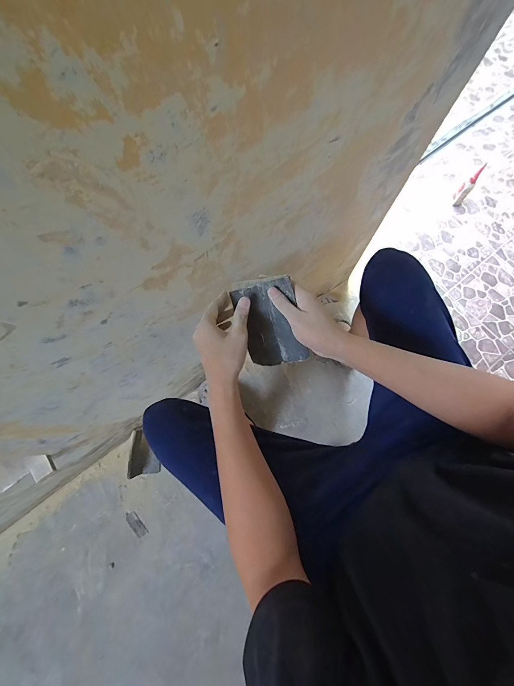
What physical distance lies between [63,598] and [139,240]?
1.054m

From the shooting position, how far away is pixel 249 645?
30.7cm

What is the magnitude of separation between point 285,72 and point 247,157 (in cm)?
7.6

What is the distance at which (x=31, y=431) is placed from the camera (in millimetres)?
480

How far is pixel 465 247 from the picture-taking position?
1.225 metres

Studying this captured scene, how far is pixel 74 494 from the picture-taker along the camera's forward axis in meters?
0.878

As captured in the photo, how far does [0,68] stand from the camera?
0.503ft

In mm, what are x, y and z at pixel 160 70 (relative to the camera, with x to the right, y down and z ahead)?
(-67, -188, 200)

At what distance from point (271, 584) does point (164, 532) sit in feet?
2.190

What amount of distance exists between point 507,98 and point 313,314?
2.110 m

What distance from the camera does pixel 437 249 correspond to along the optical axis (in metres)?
1.218

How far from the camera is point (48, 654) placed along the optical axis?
2.551ft

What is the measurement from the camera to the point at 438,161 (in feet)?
4.570

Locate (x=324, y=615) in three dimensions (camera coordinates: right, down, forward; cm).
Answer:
(6.5, 26.1, 27.7)

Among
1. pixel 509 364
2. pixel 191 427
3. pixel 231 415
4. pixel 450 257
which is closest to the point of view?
pixel 231 415

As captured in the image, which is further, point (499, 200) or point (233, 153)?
point (499, 200)

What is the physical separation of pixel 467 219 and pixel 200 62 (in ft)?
4.805

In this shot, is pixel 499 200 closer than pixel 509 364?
No

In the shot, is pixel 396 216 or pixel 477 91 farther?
pixel 477 91

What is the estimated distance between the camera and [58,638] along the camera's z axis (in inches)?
30.94

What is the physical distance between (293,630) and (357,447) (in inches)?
11.06

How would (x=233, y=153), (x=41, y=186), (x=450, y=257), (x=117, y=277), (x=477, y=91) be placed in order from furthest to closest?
(x=477, y=91)
(x=450, y=257)
(x=117, y=277)
(x=233, y=153)
(x=41, y=186)

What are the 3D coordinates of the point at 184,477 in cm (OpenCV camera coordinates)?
(-11.4, 21.0, 45.3)
